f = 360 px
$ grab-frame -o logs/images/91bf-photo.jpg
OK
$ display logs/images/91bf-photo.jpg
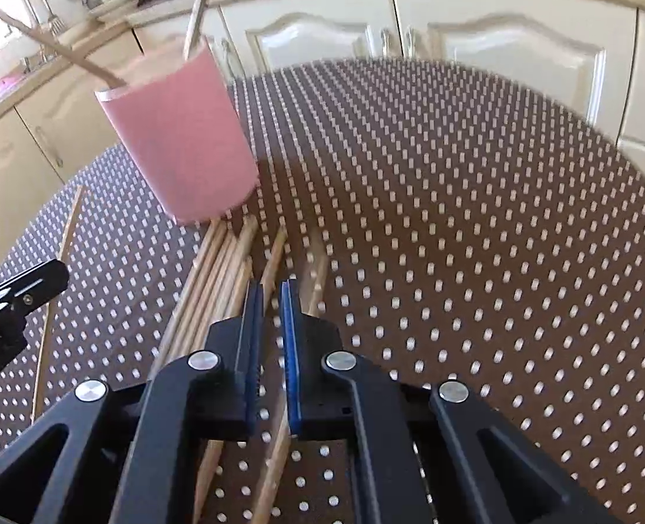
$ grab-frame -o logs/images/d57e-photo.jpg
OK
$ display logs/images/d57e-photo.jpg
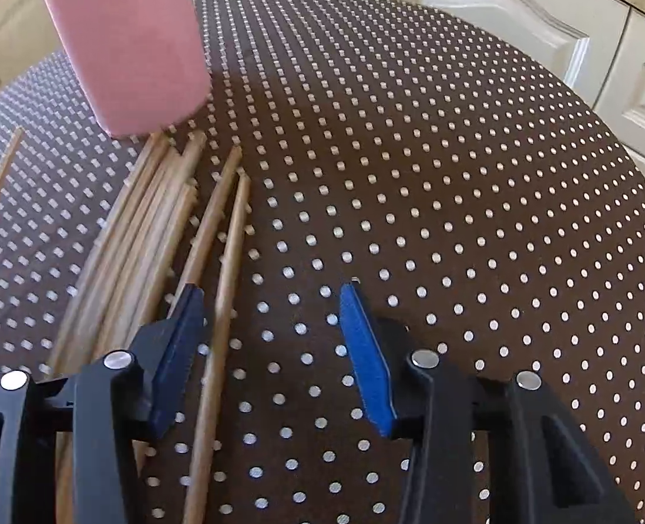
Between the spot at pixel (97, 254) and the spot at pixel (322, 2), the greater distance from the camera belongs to the spot at pixel (322, 2).
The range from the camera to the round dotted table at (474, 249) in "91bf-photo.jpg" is 7.4 in.
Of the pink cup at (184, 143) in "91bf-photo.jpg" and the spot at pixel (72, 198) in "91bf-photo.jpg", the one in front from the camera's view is the pink cup at (184, 143) in "91bf-photo.jpg".
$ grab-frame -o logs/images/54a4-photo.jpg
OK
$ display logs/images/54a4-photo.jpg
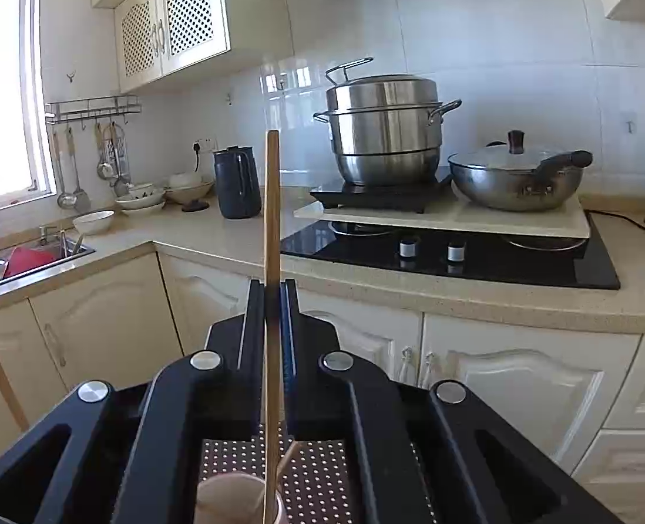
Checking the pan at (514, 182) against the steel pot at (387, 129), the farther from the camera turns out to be the steel pot.
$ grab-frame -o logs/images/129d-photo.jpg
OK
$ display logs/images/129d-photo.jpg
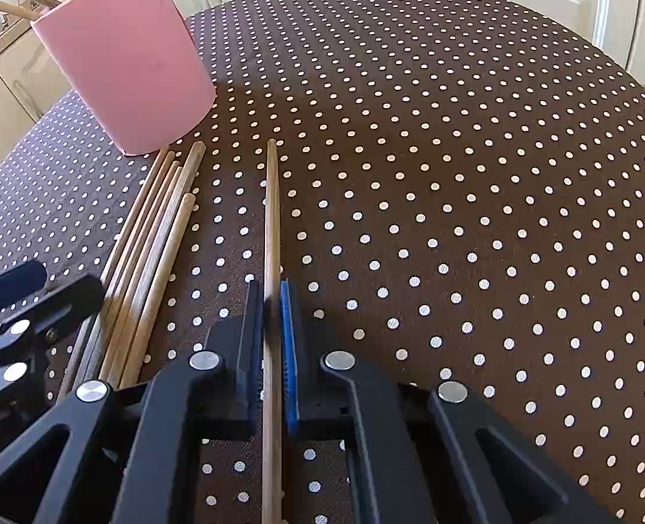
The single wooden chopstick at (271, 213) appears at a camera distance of 5.9 in.
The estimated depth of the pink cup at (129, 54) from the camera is 5.7 in.
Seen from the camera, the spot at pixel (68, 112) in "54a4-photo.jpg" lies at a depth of 44.4 in.
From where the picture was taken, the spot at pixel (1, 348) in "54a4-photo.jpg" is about 25.4 in away.
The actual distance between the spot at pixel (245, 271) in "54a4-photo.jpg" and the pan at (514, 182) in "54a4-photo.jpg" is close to 23.5 in.
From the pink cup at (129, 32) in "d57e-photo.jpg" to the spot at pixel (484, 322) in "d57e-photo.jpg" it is 8.0 in.
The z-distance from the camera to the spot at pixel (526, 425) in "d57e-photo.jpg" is 2.4 in.
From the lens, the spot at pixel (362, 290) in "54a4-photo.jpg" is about 25.8 in away.
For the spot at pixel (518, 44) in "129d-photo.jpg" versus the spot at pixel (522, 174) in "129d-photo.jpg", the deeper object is the spot at pixel (518, 44) in "129d-photo.jpg".
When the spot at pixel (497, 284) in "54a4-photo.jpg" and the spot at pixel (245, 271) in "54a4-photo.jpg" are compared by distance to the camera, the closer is the spot at pixel (497, 284) in "54a4-photo.jpg".
